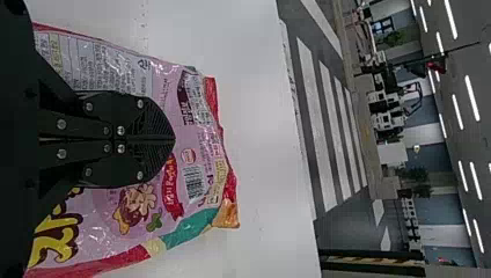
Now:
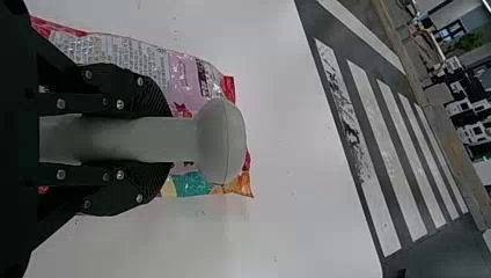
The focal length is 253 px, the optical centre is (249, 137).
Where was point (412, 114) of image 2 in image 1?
[342, 96]
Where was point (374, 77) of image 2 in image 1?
[317, 58]
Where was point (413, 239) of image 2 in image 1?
[326, 210]
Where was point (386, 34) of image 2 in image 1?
[333, 15]
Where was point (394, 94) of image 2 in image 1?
[330, 77]
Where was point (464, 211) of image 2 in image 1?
[364, 185]
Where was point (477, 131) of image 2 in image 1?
[385, 119]
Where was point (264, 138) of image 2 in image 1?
[240, 165]
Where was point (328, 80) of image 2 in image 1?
hidden
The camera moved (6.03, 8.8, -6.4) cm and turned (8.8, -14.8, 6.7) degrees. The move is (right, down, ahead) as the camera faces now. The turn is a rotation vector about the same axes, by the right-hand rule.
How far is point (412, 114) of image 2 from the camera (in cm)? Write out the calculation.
Match in image 1: (342, 96)
Lens distortion: small
Corrected for the turn = (342, 96) rotated by (-8.8, 14.8, -6.7) degrees = (419, 116)
Parallax in x = 419 − 412 = 7 px, too small to triangulate
Estimated depth ≈ 468.1 cm
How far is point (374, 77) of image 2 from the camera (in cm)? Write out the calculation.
Match in image 1: (317, 58)
Lens distortion: small
Corrected for the turn = (317, 58) rotated by (-8.8, 14.8, -6.7) degrees = (381, 81)
Parallax in x = 381 − 374 = 7 px, too small to triangulate
Estimated depth ≈ 386.0 cm
